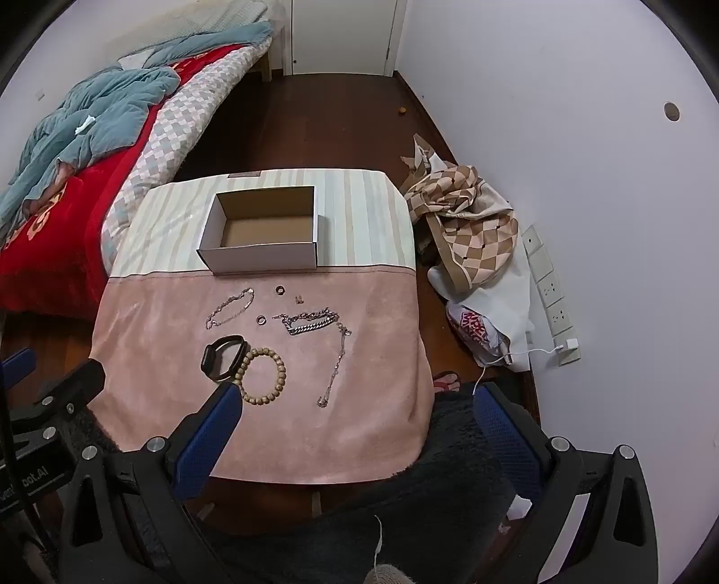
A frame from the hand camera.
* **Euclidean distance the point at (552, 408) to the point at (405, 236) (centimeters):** 69.5
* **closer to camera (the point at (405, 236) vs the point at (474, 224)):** point at (405, 236)
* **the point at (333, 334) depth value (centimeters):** 39.0
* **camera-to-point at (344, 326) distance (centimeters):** 39.7
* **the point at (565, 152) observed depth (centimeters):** 51.9
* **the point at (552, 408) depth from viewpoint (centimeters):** 64.8
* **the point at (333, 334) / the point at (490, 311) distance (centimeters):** 51.9
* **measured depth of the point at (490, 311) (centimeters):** 71.2
